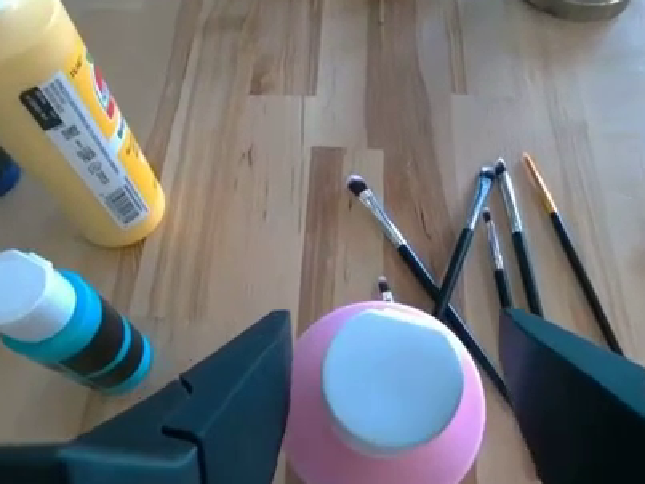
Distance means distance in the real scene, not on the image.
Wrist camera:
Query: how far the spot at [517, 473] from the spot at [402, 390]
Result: 17.9 centimetres
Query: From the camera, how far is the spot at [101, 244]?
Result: 28.9 centimetres
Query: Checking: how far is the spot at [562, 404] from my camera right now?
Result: 7.8 centimetres
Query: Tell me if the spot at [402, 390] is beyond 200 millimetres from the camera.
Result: no
